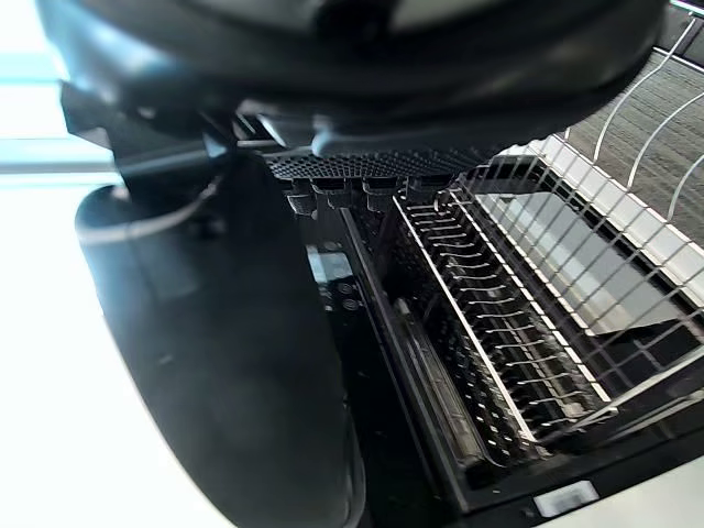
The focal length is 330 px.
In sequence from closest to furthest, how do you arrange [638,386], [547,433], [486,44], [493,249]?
[486,44] → [638,386] → [547,433] → [493,249]

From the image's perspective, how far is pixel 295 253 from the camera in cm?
6.0

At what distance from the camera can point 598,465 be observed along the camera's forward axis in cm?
29.1

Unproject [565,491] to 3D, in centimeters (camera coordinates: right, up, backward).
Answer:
(17.3, -18.1, -27.3)

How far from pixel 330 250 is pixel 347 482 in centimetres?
36.8

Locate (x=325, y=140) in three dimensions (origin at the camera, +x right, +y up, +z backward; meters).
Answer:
(-0.005, 0.022, -0.057)

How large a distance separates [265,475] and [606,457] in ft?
1.186

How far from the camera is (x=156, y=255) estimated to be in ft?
0.161

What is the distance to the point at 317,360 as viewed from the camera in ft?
0.212

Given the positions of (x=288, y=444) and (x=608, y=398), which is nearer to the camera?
(x=288, y=444)

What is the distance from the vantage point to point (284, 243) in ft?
0.192

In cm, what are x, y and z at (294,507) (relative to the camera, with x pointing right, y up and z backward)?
(-1.3, -4.8, -6.8)

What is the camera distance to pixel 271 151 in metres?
0.076

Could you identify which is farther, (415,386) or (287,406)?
(415,386)

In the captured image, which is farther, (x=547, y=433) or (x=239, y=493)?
(x=547, y=433)

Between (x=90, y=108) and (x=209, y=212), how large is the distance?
2.2cm

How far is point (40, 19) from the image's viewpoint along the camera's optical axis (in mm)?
43

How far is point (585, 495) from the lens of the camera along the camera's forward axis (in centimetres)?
27.3

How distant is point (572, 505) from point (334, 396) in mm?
311

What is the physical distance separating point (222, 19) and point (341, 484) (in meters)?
0.086

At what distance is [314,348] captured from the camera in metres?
0.064

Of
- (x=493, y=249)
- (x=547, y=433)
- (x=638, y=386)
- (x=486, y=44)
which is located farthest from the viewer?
(x=493, y=249)

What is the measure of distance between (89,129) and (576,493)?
1.233ft
